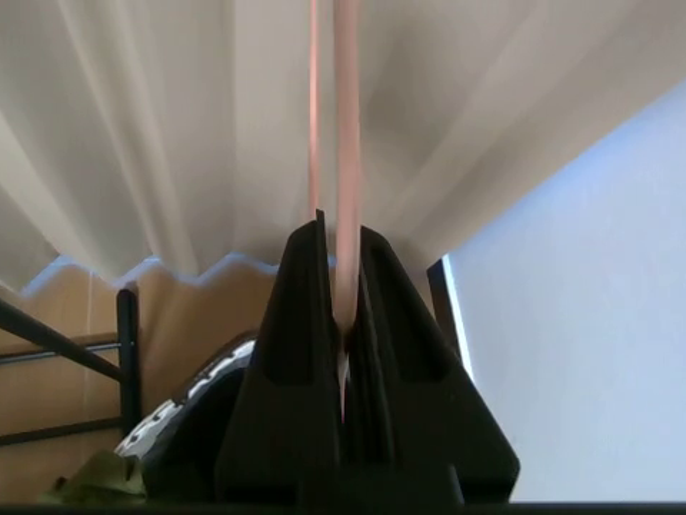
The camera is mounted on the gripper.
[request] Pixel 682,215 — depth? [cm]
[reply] Roughly 60.2 cm
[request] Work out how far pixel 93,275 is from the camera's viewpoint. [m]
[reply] Roughly 0.968 m
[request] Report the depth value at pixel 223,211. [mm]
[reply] Roughly 773 mm
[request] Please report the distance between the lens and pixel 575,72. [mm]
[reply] Roughly 572 mm
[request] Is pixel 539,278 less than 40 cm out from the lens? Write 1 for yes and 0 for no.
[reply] 0
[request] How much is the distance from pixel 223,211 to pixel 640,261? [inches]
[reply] Roughly 24.4 in
